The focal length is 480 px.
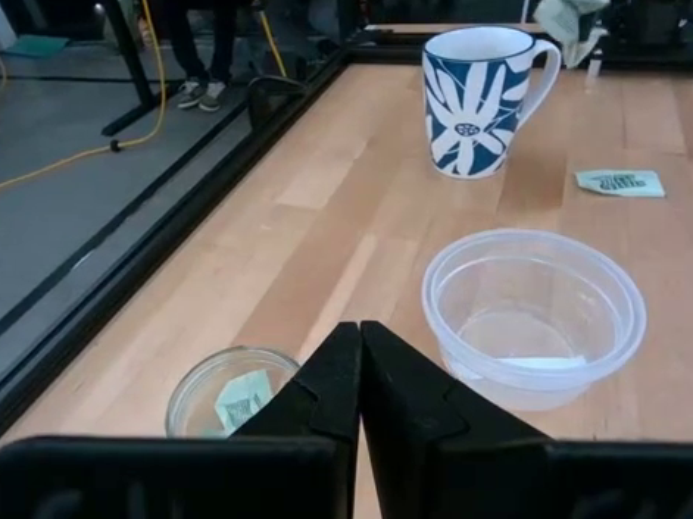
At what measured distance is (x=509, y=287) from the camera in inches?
11.97

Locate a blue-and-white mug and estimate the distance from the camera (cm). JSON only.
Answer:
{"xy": [481, 100], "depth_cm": 37.0}

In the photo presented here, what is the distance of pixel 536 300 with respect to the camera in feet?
0.99

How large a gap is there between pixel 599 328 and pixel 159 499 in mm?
270

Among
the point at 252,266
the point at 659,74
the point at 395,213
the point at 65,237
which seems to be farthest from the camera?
the point at 65,237

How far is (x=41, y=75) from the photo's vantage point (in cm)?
380.5

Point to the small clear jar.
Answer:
(228, 394)

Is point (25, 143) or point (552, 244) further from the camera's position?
point (25, 143)

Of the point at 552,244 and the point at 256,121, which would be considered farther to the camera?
the point at 256,121

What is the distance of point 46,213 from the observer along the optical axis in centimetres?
217.0

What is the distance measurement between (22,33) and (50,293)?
163.43 inches

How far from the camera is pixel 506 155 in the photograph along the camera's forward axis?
1.405ft

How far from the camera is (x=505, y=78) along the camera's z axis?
0.36 m

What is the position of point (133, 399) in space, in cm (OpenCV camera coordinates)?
(-12.9, 8.4, 27.5)

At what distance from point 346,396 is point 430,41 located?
0.38 metres

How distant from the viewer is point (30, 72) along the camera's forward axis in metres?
3.87

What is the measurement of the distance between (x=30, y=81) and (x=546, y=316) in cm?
460.7

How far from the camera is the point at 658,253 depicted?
33.8cm

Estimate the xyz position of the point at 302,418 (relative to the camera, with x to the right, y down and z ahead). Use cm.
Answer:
(-0.6, 2.1, 6.3)
